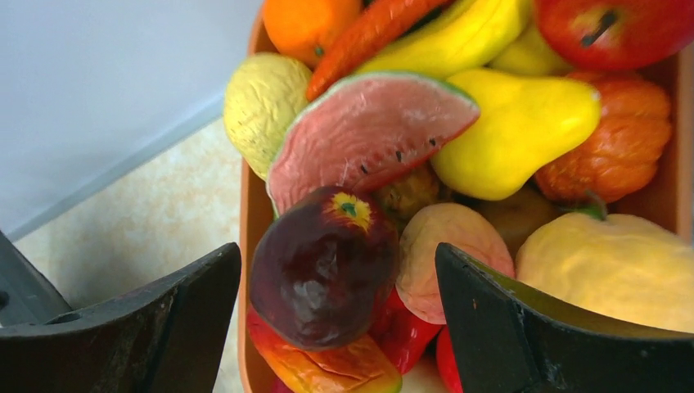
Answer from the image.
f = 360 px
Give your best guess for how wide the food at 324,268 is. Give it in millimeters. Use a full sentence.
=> From the image, the width of the food at 324,268 is estimated at 65 mm.
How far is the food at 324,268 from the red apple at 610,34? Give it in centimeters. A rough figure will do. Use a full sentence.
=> The direct distance between the food at 324,268 and the red apple at 610,34 works out to 16 cm.
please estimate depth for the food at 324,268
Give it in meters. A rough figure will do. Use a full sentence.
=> From the viewpoint of this photo, the food at 324,268 is 0.15 m away.
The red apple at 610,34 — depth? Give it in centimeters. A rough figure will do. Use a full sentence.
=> In this image, the depth of the red apple at 610,34 is roughly 16 cm.
